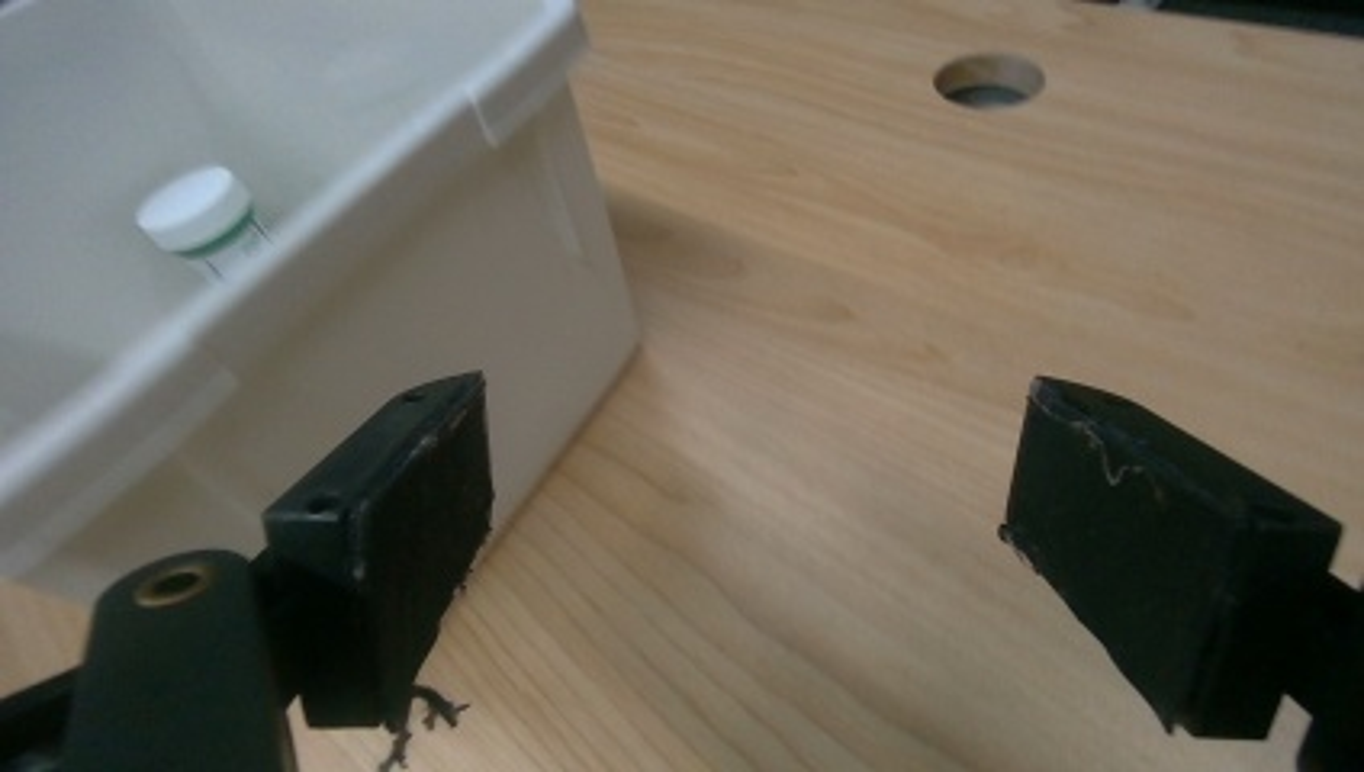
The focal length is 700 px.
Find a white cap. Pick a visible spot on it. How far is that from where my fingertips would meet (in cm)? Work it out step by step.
Where the fingertips would meet: at (735, 439), depth ≈ 11.2 cm
White cap: at (197, 207), depth ≈ 27.6 cm
Ahead = object depth - fingertip depth = 27.6 - 11.2 = 16.4 cm
Right of the fingertips ≈ -20.1 cm
Down from the fingertips ≈ -8.0 cm
Distance = sqrt(ahead^2 + right^2 + down^2) = sqrt(16.4^2 + (-20.1)^2 + (-8.0)^2) = 27.1 cm
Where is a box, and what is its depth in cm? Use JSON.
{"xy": [381, 110], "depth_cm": 25.3}
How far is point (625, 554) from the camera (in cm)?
21.6
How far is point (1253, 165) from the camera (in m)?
0.268
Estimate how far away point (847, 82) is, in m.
0.353
